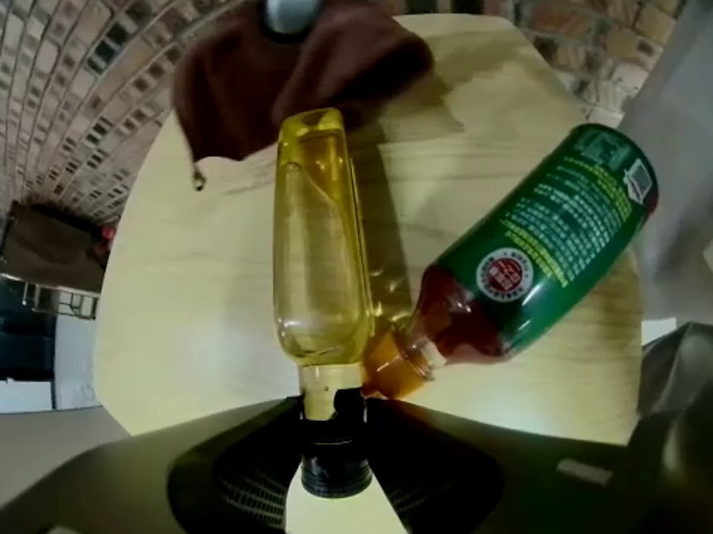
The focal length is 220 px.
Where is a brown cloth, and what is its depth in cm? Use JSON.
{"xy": [220, 108], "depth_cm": 9.7}
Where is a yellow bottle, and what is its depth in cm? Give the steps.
Position in the image: (319, 282)
Edges: (274, 270), (363, 260)
Apparent size = sqrt((363 - 274)^2 + (270 - 260)^2) = 90 px
Actual size: about 3.9 cm
Depth = focal length * actual size / apparent size = 220 * 3.9 / 90 = 9.5 cm
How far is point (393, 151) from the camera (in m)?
0.153
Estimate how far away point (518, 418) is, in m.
0.099
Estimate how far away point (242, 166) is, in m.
0.203
